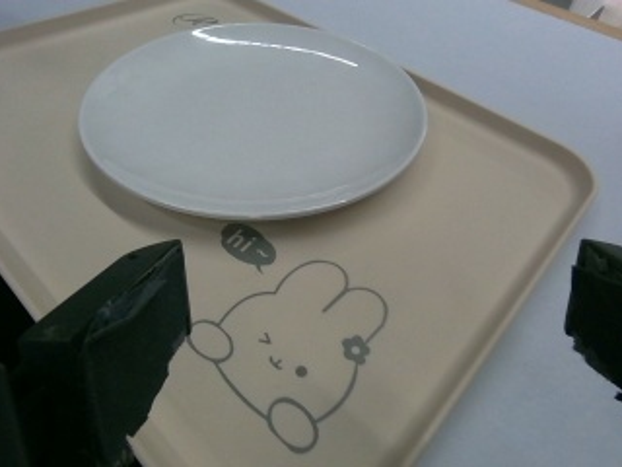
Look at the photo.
the plate at 251,117 depth (from camera): 275 mm
range the tray at 494,195 to the surface at 26,117: 286 mm
